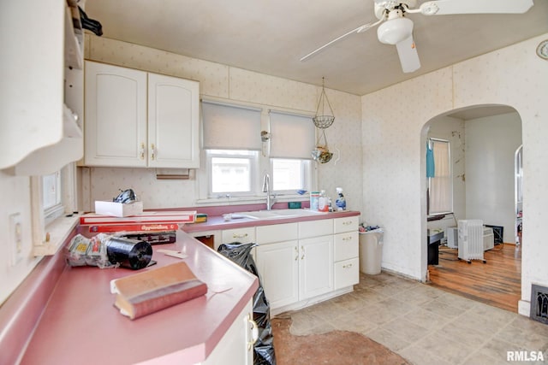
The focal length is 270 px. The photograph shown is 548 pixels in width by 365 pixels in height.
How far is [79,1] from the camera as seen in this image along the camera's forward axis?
2.43 feet

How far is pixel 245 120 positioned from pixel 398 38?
1725mm

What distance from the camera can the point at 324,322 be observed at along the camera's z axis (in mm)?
2355

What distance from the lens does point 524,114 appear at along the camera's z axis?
2465 mm

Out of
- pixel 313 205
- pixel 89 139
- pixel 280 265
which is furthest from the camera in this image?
pixel 313 205

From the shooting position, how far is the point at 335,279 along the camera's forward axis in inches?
110

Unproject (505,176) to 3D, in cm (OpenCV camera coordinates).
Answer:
(443, -11, 516)

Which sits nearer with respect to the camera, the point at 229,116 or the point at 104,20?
the point at 104,20

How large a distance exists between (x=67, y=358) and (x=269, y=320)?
1350mm

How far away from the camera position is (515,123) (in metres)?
5.02

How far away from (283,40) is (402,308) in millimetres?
2746

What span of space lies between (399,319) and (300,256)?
102 centimetres

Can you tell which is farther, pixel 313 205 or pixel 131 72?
pixel 313 205

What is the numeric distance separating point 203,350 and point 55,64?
66 cm

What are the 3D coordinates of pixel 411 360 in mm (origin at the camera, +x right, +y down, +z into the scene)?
(947, 1228, 1858)

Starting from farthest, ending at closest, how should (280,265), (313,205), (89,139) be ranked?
(313,205) → (280,265) → (89,139)

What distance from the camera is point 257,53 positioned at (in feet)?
8.67

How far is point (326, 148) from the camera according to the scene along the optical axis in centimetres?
348

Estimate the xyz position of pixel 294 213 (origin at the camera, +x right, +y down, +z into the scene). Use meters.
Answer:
(0.23, 0.35, 3.03)

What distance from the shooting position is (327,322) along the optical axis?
236 centimetres

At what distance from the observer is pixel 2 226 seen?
0.58 meters

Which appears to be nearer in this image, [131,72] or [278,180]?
[131,72]

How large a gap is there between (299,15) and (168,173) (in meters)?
1.74
